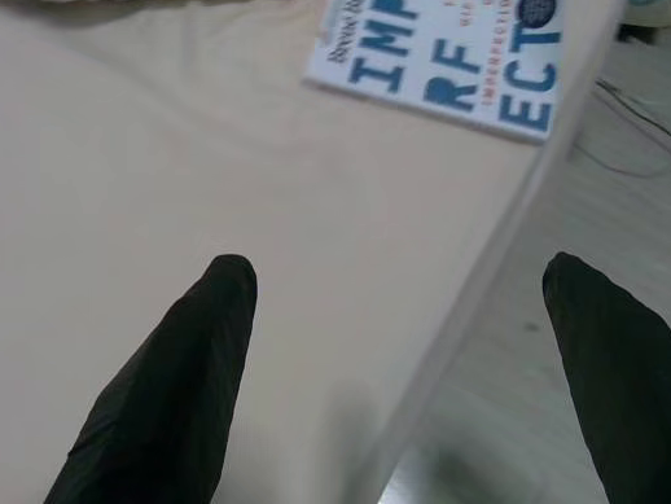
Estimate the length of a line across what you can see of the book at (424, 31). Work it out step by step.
Real size ≈ 19.0 cm
Opposite edges: (324, 17), (560, 51)
Apparent size = √((560 − 324)² + (51 − 17)²) = 238 px
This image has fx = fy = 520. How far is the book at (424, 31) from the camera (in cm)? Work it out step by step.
Depth = focal length × real size ÷ apparent size = 520 × 19.0 ÷ 238 = 41.5 cm
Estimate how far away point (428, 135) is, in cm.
40.0
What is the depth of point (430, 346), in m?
0.327
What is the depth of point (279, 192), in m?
0.368
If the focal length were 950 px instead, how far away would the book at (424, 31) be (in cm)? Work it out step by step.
Depth = focal length × real size ÷ apparent size = 950 × 19.0 ÷ 238 = 75.8 cm
